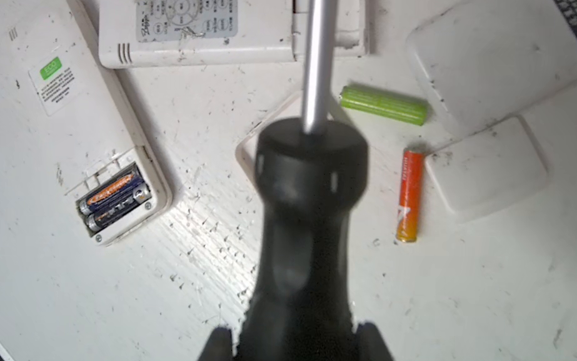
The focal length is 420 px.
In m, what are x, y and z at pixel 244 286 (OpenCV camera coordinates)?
(-0.024, 0.053, 0.246)

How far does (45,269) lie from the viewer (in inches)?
10.96

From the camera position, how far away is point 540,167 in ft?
0.648

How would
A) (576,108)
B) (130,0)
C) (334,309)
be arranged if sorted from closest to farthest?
(334,309), (576,108), (130,0)

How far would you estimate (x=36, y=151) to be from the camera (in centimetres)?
27.3

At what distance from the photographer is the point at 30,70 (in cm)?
24.8

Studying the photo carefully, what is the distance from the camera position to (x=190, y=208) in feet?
0.821

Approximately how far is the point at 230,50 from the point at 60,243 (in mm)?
160

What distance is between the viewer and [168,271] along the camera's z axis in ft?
0.844

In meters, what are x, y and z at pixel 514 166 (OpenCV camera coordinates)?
(0.107, -0.007, 0.200)

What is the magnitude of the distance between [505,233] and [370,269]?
6.8cm

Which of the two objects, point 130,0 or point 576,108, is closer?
point 576,108

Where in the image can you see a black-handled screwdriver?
(305, 230)

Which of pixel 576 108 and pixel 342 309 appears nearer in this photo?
pixel 342 309

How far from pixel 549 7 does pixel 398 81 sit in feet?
0.241

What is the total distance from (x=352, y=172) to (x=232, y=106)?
0.177m

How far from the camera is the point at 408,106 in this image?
20.5 cm

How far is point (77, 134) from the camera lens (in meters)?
0.245
